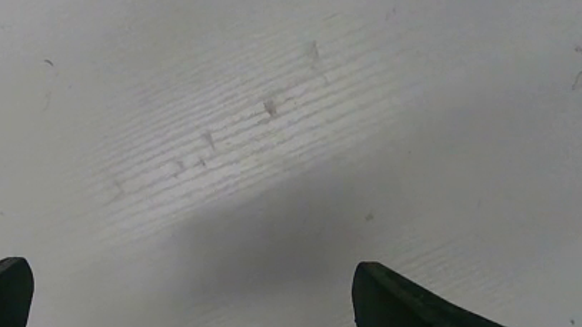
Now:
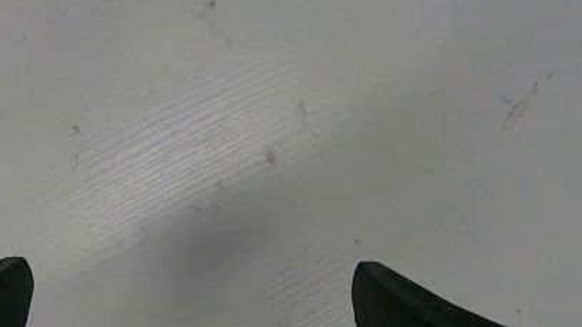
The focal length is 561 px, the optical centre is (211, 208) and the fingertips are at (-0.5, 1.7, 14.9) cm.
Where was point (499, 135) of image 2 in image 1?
[567, 96]
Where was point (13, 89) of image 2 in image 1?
out of view
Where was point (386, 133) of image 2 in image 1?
[418, 85]
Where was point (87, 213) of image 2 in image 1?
[58, 160]
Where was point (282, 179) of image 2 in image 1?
[283, 134]
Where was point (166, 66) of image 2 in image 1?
out of view
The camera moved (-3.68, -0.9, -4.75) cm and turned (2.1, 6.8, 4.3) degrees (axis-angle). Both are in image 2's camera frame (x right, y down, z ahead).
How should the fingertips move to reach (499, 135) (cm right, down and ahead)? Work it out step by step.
Match in image 1: (567, 96)
Lens distortion: small
Without the rotation = (567, 96) rotated by (-2.1, -6.8, -4.3) degrees = (470, 101)
Disparity in y = 101 - 135 = -34 px
Pixels from centre = 101 - 208 = -107 px
Depth = (focal length × move down - pixels from centre × move ahead) / disparity = (561 × (-0.9) - (-107) × (-4.75)) / (-34) = (-504.9 - 508.25) / (-34) = -1013.15 / (-34) = 29.8 cm
Right of the camera ≈ 15.5 cm
Down from the camera ≈ -3.9 cm
From the fingertips = (right, down, depth) - fingertips = (15.5, -3.9, 29.8) - (-0.5, 1.7, 14.9) = (16.0, -5.6, 14.9) cm
Would the fingertips close on that exact spot? no
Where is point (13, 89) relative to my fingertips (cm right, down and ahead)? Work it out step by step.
Match in image 1: out of view, so can't triangulate
Depth by eye ≈ 29.1 cm
Right of the camera = (x - centre x) × depth / focal length = (13 - 211) × 29.1 / 561 = -10.3 cm
Down from the camera = (y - centre y) × depth / focal length = (89 - 208) × 29.1 / 561 = -6.2 cm
From the fingertips = (right, down, depth) - fingertips = (-10.3, -6.2, 29.1) - (-0.5, 1.7, 14.9) = (-9.8, -7.9, 14.2) cm
Would the fingertips close on that exact spot? no
